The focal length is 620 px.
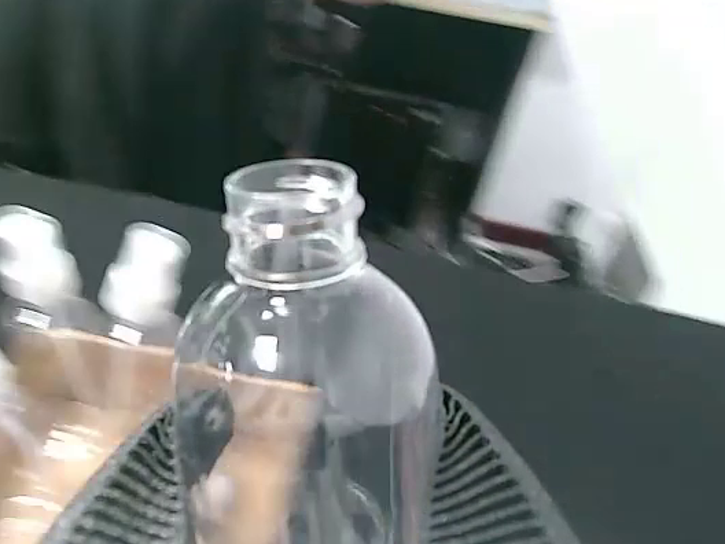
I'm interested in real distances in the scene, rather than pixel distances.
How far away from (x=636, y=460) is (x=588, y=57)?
146.6 centimetres

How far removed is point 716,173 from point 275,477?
1.200 m

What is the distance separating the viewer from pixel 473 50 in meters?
1.562

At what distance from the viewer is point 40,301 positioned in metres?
0.278

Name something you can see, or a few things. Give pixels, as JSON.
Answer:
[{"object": "clear bottle", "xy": [311, 375]}]

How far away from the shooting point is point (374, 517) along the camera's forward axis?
5.10 inches

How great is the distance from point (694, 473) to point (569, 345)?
107 mm

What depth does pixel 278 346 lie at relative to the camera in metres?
0.124

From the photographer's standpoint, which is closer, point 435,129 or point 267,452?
point 267,452

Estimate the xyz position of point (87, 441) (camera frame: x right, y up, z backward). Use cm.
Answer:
(-14.9, -9.2, -33.3)

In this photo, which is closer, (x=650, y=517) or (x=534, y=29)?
(x=650, y=517)

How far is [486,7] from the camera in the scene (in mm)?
1474

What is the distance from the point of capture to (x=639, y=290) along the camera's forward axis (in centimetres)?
124.7

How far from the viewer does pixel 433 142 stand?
1681 millimetres

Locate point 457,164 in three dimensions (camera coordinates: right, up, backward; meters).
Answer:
(0.268, 0.303, -1.767)

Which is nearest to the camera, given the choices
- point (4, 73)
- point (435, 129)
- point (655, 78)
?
point (4, 73)

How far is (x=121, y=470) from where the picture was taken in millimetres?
112

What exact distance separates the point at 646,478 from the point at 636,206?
1109 mm
